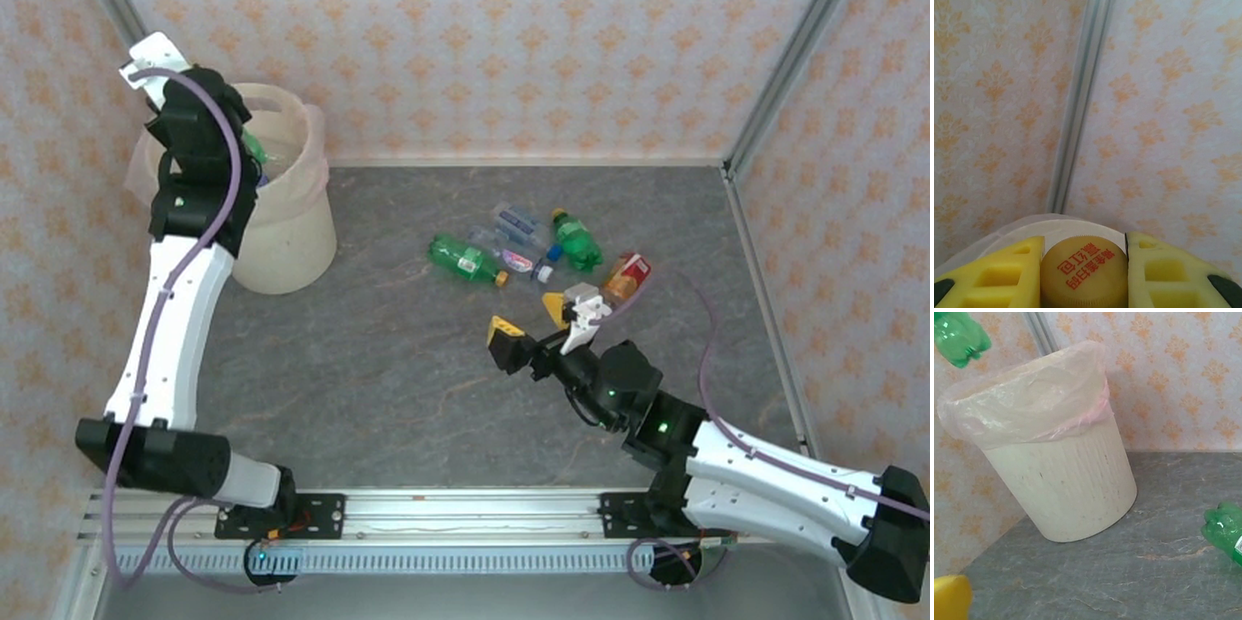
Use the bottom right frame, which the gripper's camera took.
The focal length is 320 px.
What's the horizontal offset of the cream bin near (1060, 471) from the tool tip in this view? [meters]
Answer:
left by 0.114
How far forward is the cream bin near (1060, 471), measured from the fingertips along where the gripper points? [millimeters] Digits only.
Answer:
390
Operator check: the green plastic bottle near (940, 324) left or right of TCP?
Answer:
left
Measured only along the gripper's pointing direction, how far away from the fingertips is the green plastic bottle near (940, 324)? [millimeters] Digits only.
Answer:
357
